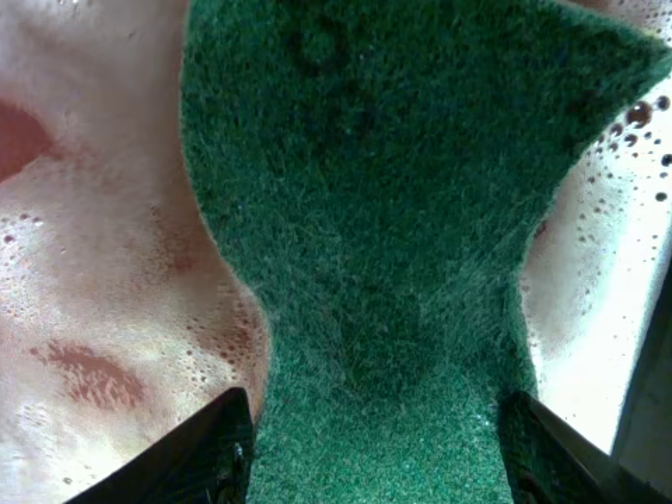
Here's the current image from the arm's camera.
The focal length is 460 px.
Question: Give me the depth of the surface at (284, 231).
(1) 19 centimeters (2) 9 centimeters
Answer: 2

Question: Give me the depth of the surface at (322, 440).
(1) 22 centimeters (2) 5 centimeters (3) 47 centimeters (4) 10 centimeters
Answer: 4

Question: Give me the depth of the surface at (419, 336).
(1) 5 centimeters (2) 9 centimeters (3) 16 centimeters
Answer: 2

